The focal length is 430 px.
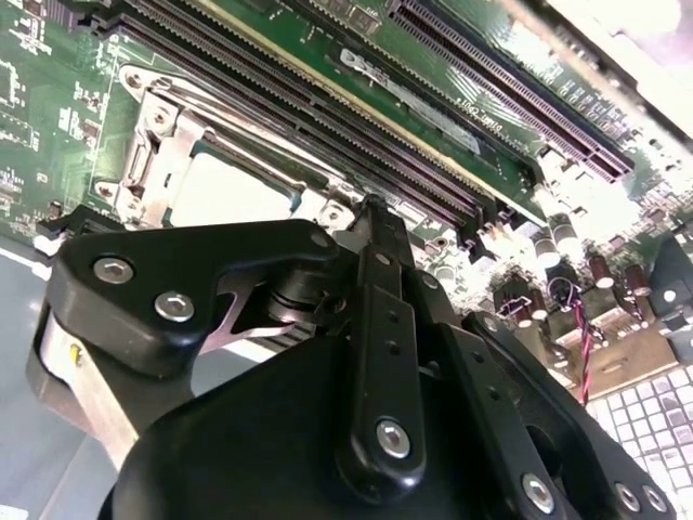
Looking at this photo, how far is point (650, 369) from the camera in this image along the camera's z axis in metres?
0.163

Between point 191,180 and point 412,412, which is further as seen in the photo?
point 191,180

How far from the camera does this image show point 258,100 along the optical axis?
0.140m

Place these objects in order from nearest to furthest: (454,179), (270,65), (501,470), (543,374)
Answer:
1. (501,470)
2. (543,374)
3. (270,65)
4. (454,179)

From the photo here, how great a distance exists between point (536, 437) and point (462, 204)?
3.32 inches

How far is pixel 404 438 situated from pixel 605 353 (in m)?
0.155

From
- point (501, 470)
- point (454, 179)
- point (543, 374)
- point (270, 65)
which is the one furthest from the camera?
point (454, 179)

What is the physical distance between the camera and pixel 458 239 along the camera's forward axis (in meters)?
0.160

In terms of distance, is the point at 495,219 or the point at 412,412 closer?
the point at 412,412

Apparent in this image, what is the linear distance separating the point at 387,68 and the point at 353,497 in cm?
11.0

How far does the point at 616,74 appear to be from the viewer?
60mm

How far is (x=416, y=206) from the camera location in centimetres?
15.9

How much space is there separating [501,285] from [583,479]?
113 mm

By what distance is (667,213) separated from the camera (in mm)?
155

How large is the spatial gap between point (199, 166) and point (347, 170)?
53 mm

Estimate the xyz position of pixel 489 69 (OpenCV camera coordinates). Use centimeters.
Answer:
(4.0, -5.1, 11.7)

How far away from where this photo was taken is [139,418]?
66 mm

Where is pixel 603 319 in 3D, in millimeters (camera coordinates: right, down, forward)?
(106, 26, 175)

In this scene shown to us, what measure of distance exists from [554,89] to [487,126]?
0.022m

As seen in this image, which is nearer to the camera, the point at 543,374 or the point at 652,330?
the point at 543,374

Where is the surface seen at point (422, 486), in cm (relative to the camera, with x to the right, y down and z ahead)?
(1.2, 3.6, 6.7)

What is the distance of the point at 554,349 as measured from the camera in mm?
188

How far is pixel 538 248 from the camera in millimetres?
167
